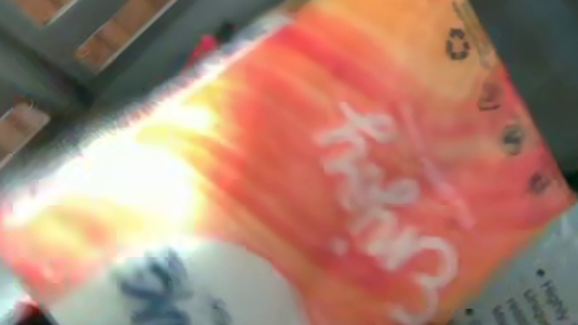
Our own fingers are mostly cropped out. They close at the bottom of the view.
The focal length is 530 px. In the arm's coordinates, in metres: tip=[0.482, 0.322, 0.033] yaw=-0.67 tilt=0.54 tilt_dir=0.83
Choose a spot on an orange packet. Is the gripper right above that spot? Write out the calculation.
Orange packet: pixel (301, 185)
Where the gripper would land: (218, 320)
Error right in the image ≈ 0.008 m
Error up in the image ≈ 0.025 m
Image right, in the arm's axes = (cos(yaw), sin(yaw)) = (cos(-0.67), sin(-0.67)) = (0.784, -0.621)
Image up, in the arm's axes = (-sin(yaw), cos(yaw)) = (0.621, 0.784)
Move = error right × image right + error up × image up = 0.008 × (0.784, -0.621) + 0.025 × (0.621, 0.784) = (0.022, 0.015) m
New position = tip + move = (0.482, 0.322) + (0.022, 0.015) = (0.504, 0.337) m
Distance to move = √(0.022² + 0.015²) = 0.027 m
Lined up (within 0.02 m)? 0.027 ≥ 0.02, so no
